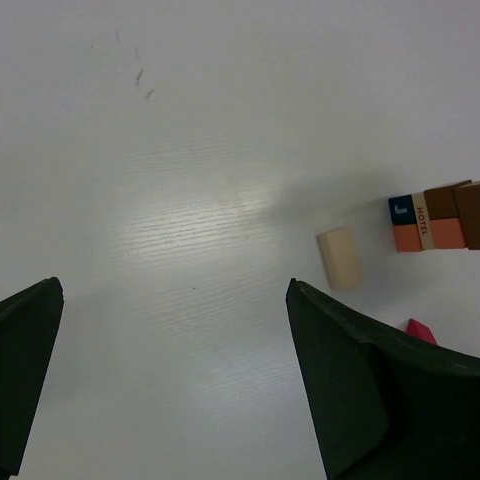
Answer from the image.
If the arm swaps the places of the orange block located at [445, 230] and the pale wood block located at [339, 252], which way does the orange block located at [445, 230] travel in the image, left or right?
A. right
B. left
B
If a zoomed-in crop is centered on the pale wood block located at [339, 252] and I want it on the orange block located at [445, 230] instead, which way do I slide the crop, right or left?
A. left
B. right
B
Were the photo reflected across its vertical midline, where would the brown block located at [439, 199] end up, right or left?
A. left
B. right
A
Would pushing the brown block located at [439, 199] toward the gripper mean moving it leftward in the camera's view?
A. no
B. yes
B
